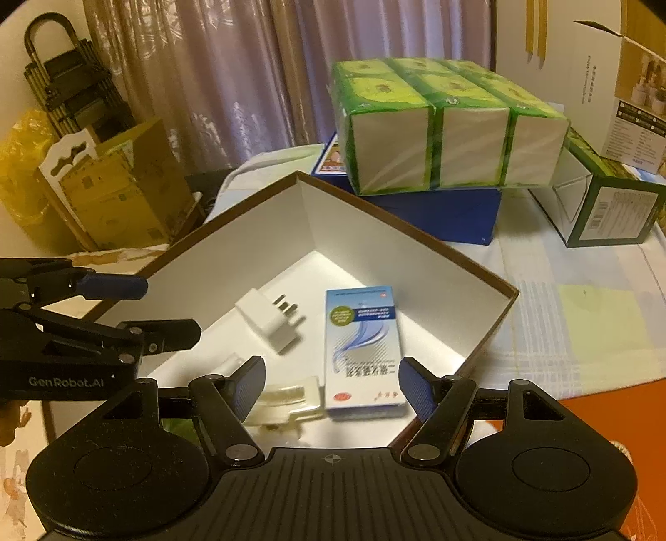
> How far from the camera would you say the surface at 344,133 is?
10.3 inches from the camera.
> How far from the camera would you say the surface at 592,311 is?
10.9 inches from the camera.
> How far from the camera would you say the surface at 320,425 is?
10.1 inches from the camera.
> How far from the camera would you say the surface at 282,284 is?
14.4 inches from the camera.
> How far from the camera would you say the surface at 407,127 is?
9.9 inches from the camera.
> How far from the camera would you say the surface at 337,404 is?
9.0 inches from the camera.
